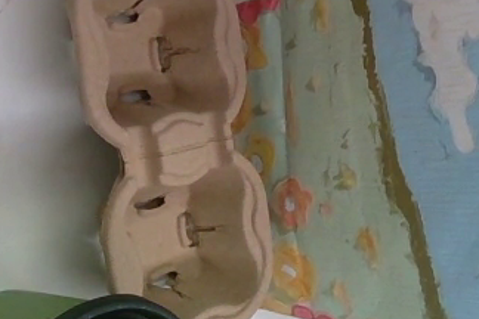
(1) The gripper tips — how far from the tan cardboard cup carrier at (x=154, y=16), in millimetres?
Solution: That's about 280 millimetres.
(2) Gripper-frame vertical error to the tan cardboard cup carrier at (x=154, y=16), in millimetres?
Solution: The gripper should go 46 millimetres down.
